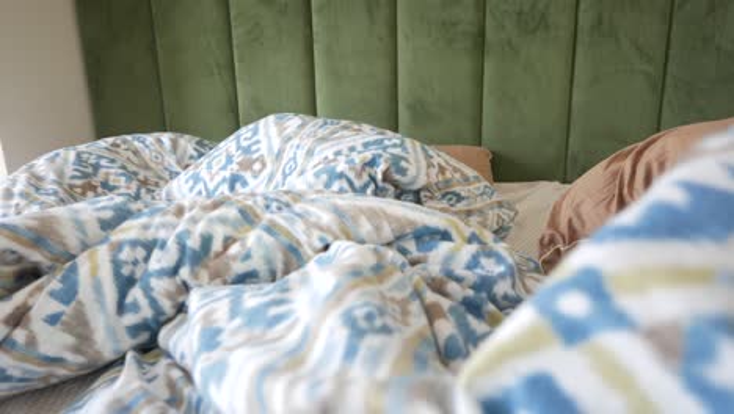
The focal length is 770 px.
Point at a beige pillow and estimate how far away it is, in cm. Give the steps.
Position in the image: (472, 159)
Endpoints: (433, 146), (491, 168)
Size in pixels = √((491 − 433)² + (168 − 146)²) = 62 px
Real size ≈ 13.0 cm
Distance from the camera = focal length × real size / size in pixels = 770 × 13.0 / 62 = 161.5 cm
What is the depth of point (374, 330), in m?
0.78
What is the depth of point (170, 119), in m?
1.86
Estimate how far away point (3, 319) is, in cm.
88.1
